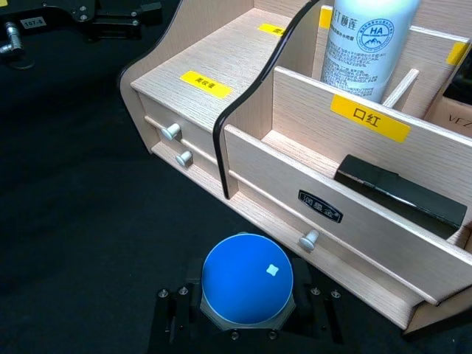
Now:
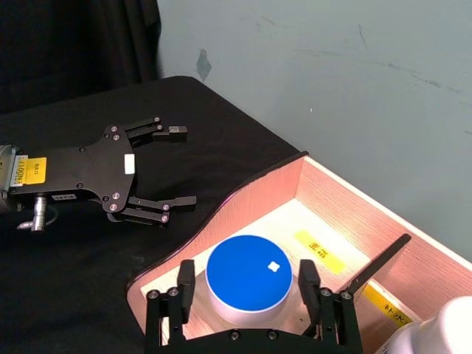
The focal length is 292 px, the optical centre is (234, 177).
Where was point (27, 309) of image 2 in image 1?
[36, 162]
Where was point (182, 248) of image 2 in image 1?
[158, 43]
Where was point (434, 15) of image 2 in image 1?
out of view
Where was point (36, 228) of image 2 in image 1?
[15, 46]
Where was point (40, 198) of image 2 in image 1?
[10, 23]
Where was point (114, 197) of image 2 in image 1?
[82, 9]
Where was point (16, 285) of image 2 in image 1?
[19, 150]
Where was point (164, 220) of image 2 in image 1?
[135, 24]
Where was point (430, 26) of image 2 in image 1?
out of view
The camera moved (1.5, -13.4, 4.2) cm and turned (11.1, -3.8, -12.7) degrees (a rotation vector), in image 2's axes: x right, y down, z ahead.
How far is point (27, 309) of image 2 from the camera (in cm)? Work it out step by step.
Same point in image 1: (36, 162)
Lens distortion: small
Corrected for the turn = (36, 162) rotated by (-11.1, 3.8, 12.7) degrees = (65, 178)
Parallax in y = 178 - 309 = -131 px
Pixels from centre = 178 - 177 = 1 px
Depth = (focal length * move down - pixels from centre * move ahead) / parallax = (292 * (-13.4) - 1 * 4.2) / (-131) = (-3912.8 - 4.2) / (-131) = -3917 / (-131) = 29.9 cm
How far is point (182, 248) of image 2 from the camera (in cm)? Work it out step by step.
Same point in image 1: (158, 43)
Lens distortion: small
Corrected for the turn = (158, 43) rotated by (-11.1, 3.8, 12.7) degrees = (205, 97)
Parallax in y = 97 - 248 = -151 px
Pixels from centre = 97 - 177 = -80 px
Depth = (focal length * move down - pixels from centre * move ahead) / parallax = (292 * (-13.4) - (-80) * 4.2) / (-151) = (-3912.8 - (-336)) / (-151) = -3576.8 / (-151) = 23.7 cm
